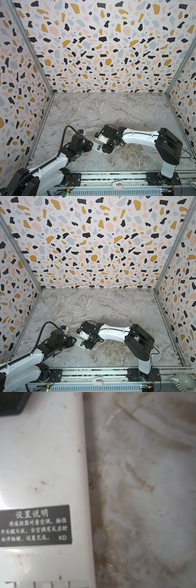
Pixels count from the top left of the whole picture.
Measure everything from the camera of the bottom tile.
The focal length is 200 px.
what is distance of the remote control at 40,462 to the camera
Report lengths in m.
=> Around 0.091 m
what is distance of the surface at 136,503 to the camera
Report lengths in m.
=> Around 0.112 m
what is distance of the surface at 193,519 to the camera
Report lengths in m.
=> Around 0.114 m
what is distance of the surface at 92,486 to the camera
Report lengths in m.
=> Around 0.111 m
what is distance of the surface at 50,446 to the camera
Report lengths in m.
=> Around 0.091 m
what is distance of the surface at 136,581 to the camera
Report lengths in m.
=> Around 0.113 m
